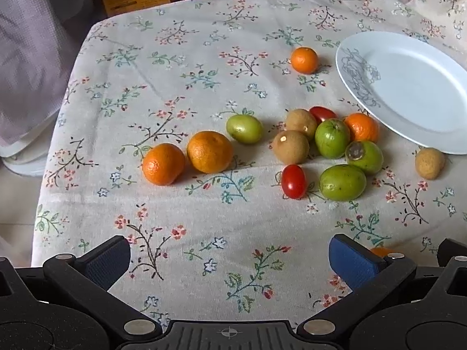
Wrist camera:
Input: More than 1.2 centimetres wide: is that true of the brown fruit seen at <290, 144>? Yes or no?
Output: yes
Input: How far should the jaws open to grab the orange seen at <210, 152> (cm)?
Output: around 3.4 centimetres
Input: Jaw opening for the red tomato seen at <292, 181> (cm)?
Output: around 1.8 centimetres
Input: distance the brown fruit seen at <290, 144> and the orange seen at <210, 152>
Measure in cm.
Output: around 6.0 centimetres
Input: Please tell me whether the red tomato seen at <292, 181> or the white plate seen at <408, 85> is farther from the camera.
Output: the white plate
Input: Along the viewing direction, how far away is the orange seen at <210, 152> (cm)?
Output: around 22.1 centimetres
